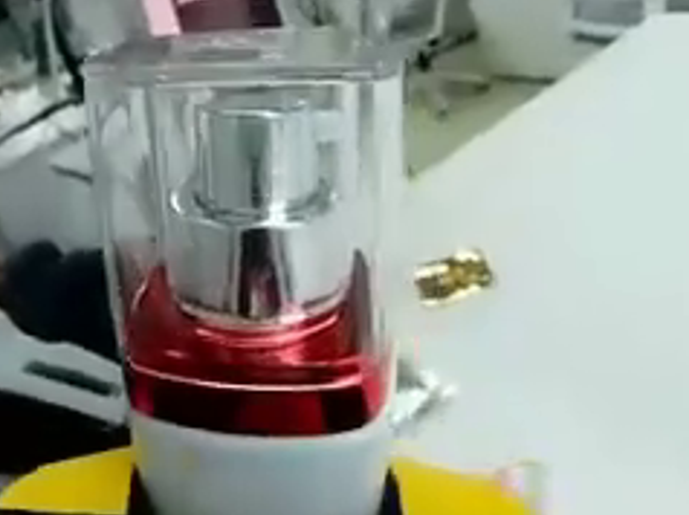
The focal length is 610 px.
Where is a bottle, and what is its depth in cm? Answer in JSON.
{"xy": [244, 143], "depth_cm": 6.7}
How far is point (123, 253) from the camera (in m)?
0.077
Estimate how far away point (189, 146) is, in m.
0.068
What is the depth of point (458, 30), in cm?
304.3
